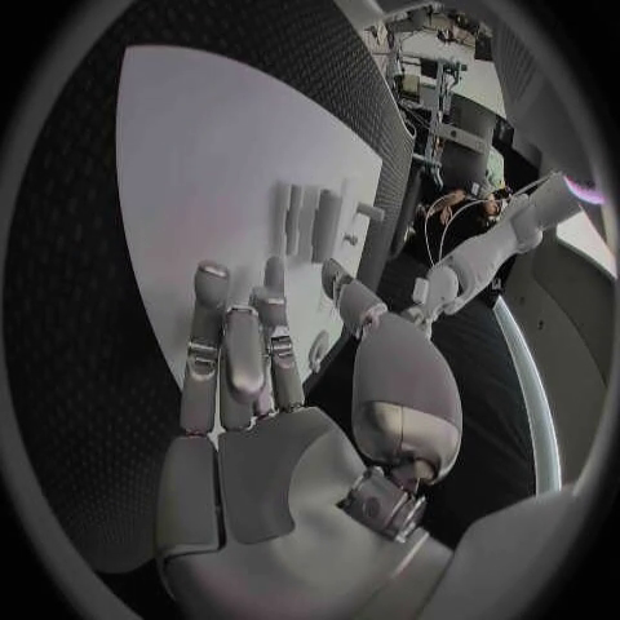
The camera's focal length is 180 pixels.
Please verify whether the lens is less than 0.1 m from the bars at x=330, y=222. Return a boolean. False
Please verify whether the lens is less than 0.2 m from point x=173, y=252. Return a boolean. True
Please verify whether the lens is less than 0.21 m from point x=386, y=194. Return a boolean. False
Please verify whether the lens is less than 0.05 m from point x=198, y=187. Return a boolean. False
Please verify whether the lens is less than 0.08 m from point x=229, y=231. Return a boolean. False
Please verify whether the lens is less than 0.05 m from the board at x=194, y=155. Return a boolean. False
